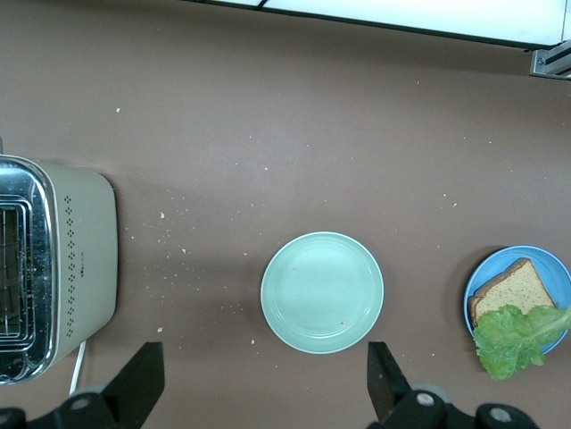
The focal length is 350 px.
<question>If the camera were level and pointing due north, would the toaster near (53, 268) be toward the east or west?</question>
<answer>west</answer>
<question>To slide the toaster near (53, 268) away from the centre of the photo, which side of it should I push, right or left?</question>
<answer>right</answer>
